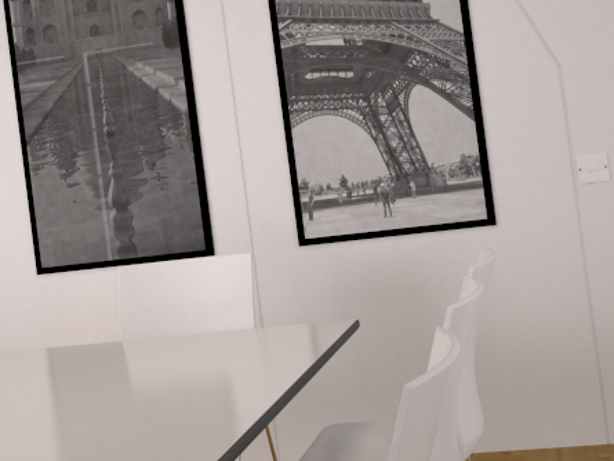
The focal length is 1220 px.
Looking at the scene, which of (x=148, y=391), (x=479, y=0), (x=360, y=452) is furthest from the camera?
(x=479, y=0)

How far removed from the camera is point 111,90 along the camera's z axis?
5030 millimetres

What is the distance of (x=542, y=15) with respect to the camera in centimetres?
469

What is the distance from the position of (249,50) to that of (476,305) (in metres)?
2.72

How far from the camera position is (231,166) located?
4.98m

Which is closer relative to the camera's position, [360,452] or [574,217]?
[360,452]

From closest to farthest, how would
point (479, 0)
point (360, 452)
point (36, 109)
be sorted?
point (360, 452)
point (479, 0)
point (36, 109)

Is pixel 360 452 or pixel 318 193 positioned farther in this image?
pixel 318 193

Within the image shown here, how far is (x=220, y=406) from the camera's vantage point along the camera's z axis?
8.66 feet

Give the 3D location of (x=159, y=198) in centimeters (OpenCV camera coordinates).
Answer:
(-61, -13, 503)

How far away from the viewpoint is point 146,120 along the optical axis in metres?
5.01

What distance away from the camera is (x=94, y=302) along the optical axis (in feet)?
16.9

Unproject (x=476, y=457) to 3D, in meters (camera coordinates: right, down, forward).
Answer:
(0.65, 0.87, 4.81)

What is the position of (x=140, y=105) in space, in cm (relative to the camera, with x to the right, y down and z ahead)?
(-69, -52, 501)

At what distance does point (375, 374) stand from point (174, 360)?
1714 millimetres

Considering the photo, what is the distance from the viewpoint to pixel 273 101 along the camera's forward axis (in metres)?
4.92

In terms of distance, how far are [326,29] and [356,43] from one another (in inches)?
5.3

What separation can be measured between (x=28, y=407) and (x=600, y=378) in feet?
8.49

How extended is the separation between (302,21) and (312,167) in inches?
23.1

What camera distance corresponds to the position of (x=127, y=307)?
417 cm

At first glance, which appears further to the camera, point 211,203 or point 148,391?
point 211,203

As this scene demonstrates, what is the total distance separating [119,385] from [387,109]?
2111mm

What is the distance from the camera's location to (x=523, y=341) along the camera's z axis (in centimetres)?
481
